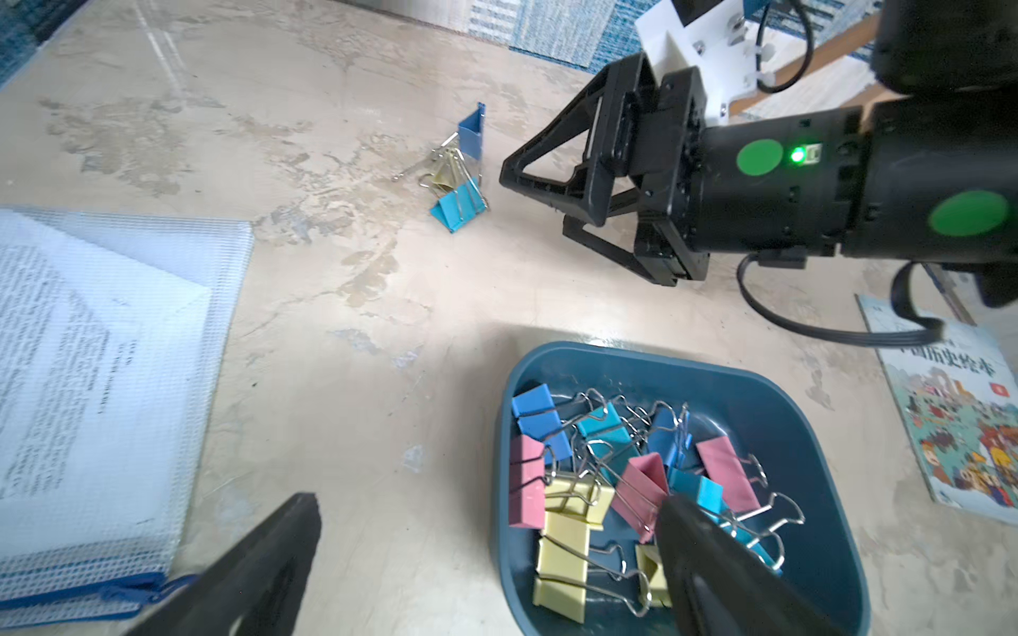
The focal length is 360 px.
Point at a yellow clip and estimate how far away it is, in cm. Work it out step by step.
Pixel: (563, 597)
Opposite edges: (536, 564), (586, 569)
Size in pixels = sqrt((586 - 536)^2 + (569 - 564)^2) = 50 px
Actual size: about 3.1 cm
Depth = focal length * actual size / size in pixels = 360 * 3.1 / 50 = 22.3 cm
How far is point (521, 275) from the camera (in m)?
0.334
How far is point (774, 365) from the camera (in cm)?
36.6
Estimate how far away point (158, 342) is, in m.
0.235
